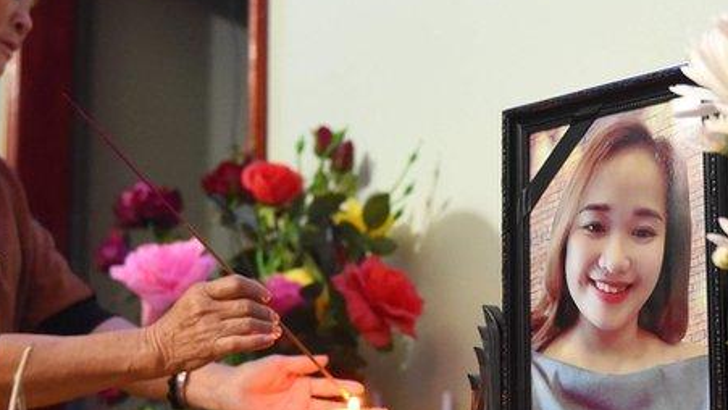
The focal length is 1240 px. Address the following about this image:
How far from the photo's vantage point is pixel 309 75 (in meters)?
1.75

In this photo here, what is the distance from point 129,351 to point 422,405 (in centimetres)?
48

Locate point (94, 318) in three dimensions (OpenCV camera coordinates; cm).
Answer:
(-33, 14, 150)

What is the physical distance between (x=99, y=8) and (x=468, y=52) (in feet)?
4.49

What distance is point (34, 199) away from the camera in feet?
8.00

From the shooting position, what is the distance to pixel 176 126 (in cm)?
277

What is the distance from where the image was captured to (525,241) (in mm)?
1044

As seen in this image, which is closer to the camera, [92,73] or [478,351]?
[478,351]

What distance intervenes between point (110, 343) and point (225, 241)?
901mm

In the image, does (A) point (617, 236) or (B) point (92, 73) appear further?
(B) point (92, 73)

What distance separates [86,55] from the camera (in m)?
2.64

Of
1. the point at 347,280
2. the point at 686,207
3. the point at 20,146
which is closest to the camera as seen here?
the point at 686,207

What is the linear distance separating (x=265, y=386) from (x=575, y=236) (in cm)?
43

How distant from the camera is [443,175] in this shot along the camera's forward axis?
153 centimetres

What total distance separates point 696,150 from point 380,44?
774 millimetres

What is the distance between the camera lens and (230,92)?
108 inches

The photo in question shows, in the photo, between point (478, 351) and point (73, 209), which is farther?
point (73, 209)

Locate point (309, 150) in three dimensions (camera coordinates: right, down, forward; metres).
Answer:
(-0.08, -0.08, 1.74)

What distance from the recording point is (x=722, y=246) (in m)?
0.73

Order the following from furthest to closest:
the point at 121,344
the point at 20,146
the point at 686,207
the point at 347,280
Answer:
the point at 20,146, the point at 347,280, the point at 121,344, the point at 686,207

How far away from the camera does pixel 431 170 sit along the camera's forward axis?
1.55 meters

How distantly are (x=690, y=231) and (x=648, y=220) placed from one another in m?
0.04

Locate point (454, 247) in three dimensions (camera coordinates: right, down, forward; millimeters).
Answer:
(110, 52, 1499)
